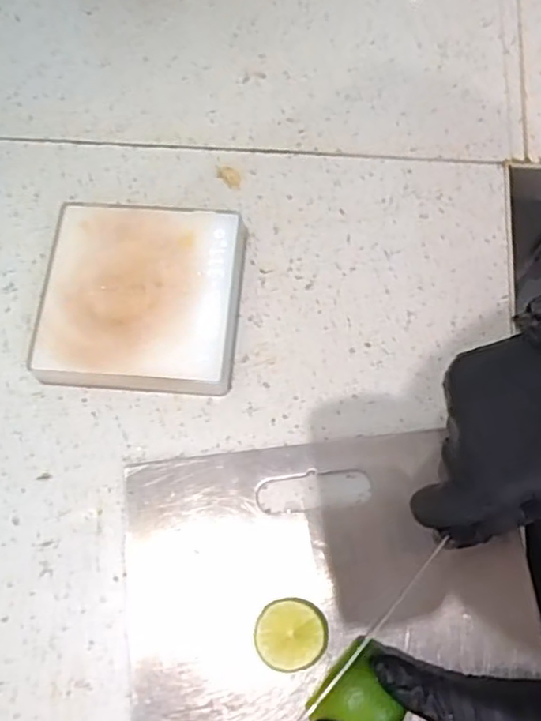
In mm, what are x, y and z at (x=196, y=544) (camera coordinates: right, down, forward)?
(-44, 109, 373)

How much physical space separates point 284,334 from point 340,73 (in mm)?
217

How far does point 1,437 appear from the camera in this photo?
15.70 inches

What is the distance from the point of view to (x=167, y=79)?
49.0cm

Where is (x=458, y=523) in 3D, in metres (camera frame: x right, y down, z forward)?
(0.089, 0.077, 0.299)

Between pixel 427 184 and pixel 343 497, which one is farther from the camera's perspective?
pixel 427 184

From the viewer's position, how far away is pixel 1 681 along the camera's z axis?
349 mm

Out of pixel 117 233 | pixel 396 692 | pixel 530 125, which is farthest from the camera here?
pixel 530 125

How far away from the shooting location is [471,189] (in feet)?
1.48

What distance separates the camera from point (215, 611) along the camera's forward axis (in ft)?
1.18

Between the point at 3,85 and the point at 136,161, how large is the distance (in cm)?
12.5

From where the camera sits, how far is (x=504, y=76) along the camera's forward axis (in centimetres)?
48.3

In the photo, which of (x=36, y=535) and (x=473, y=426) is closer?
(x=473, y=426)

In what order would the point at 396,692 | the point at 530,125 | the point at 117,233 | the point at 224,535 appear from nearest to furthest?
the point at 396,692 < the point at 224,535 < the point at 117,233 < the point at 530,125

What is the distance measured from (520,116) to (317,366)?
0.25m

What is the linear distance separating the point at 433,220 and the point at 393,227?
0.094ft

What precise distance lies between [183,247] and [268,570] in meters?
0.21

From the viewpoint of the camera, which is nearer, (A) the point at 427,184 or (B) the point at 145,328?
(B) the point at 145,328

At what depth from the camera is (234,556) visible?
0.37 meters

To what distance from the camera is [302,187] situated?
1.496 feet

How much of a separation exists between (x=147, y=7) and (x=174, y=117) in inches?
4.17

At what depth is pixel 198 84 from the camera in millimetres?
487

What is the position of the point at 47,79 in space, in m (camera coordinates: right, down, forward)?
(-0.170, -0.215, 0.491)
